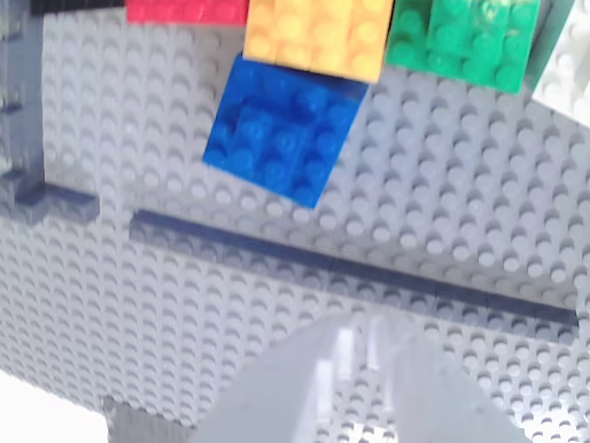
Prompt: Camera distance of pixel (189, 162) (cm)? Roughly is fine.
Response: 19 cm.

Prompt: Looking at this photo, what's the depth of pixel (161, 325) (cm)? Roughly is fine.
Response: 22 cm.

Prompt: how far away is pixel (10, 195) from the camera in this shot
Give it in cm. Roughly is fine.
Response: 19 cm.

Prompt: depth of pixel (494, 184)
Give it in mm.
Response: 168 mm.

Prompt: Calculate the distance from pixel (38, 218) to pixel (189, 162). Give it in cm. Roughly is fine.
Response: 6 cm.

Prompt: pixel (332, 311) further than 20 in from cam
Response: No.

